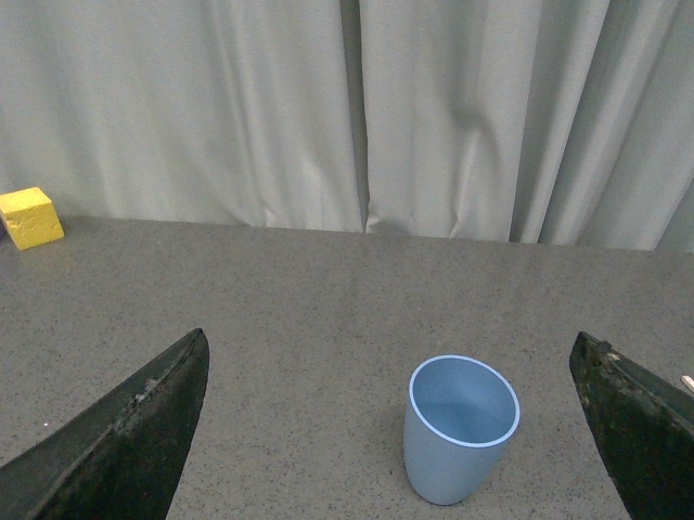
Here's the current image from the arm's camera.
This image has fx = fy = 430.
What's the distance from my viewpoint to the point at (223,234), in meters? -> 0.687m, roughly.
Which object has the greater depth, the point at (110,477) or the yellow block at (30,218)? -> The more distant is the yellow block at (30,218).
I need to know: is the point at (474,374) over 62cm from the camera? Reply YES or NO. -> NO
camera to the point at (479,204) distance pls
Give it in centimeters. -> Around 66.8cm.
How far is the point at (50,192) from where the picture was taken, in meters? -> Maybe 0.670m.
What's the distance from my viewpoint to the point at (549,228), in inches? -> Somewhere near 28.1in.
